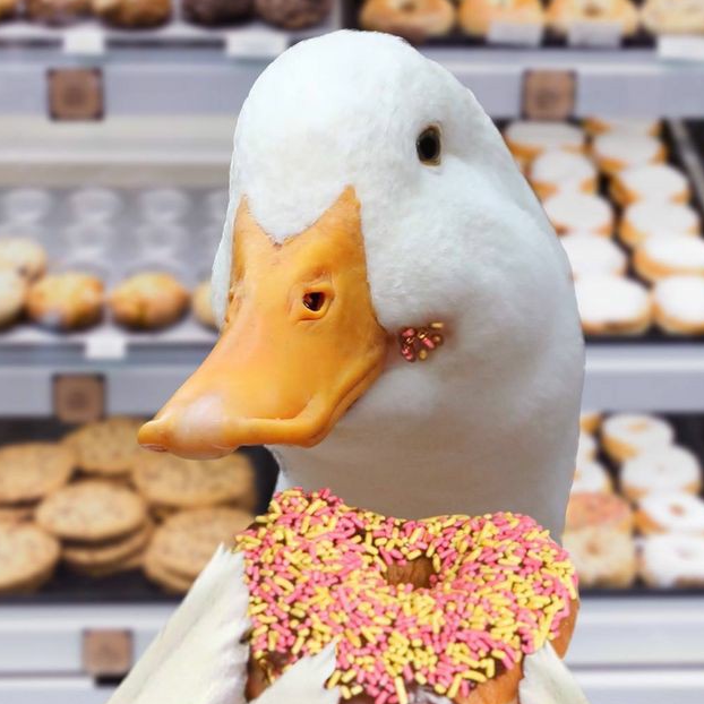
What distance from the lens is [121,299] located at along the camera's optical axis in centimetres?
223

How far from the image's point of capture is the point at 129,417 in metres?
2.55

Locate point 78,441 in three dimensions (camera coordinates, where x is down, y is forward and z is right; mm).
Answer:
(162, 2486, -492)

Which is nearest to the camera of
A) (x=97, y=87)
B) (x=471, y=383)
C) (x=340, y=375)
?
(x=340, y=375)

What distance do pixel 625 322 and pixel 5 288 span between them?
1003 mm

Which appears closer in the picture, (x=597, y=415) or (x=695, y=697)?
(x=695, y=697)

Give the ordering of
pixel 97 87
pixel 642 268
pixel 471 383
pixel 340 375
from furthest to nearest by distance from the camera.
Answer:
pixel 642 268 > pixel 97 87 > pixel 471 383 > pixel 340 375

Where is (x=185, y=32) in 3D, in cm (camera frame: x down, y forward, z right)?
(-51, 220, -27)

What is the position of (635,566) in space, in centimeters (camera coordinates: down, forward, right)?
(35, 226, 46)

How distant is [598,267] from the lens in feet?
7.95

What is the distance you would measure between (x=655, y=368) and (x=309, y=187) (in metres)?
1.44

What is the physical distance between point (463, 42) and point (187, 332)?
0.64 metres

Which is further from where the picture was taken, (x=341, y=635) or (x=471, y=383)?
(x=471, y=383)

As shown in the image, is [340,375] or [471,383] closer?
[340,375]

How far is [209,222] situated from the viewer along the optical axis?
2549 millimetres

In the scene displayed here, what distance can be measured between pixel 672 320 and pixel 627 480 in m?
0.35

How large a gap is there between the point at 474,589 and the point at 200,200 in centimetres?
180

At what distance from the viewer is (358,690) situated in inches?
32.2

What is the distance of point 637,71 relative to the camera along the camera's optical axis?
2.09 metres

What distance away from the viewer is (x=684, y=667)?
218cm

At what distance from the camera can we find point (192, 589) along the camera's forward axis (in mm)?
898

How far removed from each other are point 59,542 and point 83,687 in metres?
0.25

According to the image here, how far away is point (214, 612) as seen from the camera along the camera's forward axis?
0.86 meters
